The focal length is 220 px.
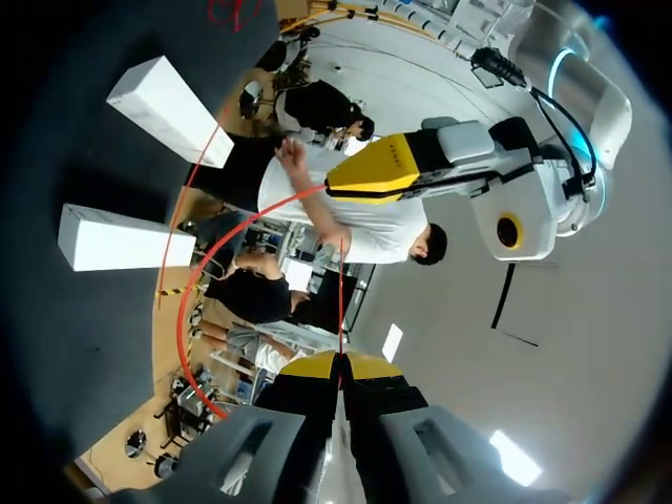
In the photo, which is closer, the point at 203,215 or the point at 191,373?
the point at 203,215

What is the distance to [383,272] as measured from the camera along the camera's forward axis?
5.65m

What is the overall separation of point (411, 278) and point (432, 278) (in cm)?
75.1

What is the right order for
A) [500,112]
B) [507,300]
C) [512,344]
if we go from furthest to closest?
[500,112] → [507,300] → [512,344]

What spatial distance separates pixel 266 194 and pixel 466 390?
2.10 meters

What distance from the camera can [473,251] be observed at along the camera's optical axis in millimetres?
2248

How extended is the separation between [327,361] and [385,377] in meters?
0.03

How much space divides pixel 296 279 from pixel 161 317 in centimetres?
134.4

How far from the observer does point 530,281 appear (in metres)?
1.24

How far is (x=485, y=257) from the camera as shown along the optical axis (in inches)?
77.92

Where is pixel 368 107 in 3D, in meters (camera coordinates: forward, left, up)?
(2.686, -0.382, 2.175)

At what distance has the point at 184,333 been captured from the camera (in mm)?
1688

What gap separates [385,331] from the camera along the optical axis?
157.45 inches

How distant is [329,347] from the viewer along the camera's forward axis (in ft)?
15.09

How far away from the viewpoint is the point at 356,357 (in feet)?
0.31

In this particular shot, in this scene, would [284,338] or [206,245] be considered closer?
[206,245]

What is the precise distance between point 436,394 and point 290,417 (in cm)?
249.6

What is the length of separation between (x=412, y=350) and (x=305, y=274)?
1.88 m

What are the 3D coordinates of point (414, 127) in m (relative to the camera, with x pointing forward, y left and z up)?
(2.786, -1.085, 1.936)

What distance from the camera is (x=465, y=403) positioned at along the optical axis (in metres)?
1.39

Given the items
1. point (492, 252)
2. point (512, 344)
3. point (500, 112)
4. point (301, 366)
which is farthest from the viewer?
point (500, 112)

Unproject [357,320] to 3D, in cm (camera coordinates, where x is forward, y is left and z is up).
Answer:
(540.9, -39.5, -161.2)

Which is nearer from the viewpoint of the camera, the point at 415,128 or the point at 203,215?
the point at 203,215
